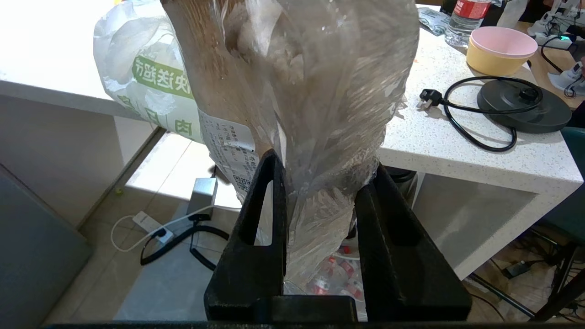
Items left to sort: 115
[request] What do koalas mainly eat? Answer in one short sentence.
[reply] Koalas mainly eat eucalyptus leaves.
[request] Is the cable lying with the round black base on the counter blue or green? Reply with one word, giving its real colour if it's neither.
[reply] Black
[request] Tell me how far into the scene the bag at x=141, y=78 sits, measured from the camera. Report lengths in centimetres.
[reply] 37.7
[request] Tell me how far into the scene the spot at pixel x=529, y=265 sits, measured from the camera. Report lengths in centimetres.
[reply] 117.1
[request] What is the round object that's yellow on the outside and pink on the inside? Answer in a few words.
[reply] A bowl
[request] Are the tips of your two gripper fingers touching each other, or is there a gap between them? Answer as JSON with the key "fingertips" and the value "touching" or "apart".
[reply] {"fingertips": "apart"}
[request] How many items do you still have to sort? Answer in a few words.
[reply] 115 items
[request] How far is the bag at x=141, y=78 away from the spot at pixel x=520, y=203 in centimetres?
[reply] 60.3
